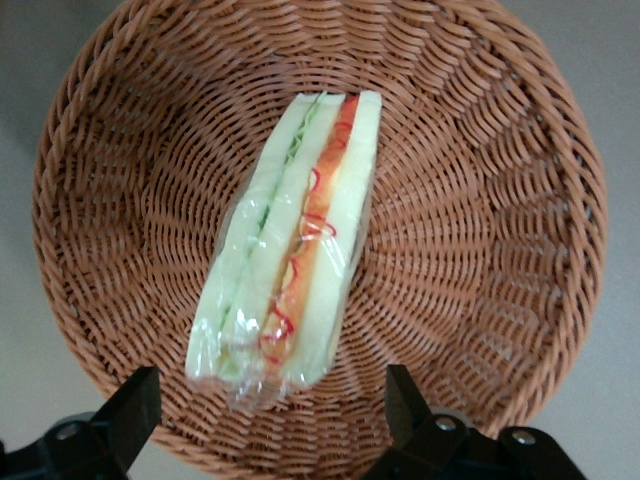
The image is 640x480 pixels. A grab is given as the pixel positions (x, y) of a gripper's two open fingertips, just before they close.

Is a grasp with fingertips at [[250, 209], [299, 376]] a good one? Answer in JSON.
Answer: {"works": false, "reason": "slips"}

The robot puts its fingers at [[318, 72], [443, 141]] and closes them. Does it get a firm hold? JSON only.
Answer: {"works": false, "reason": "slips"}

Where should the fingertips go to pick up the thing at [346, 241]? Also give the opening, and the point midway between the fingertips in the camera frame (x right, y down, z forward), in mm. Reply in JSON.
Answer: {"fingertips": [[193, 269], [366, 277]], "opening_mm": 71, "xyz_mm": [-18, 11, 154]}

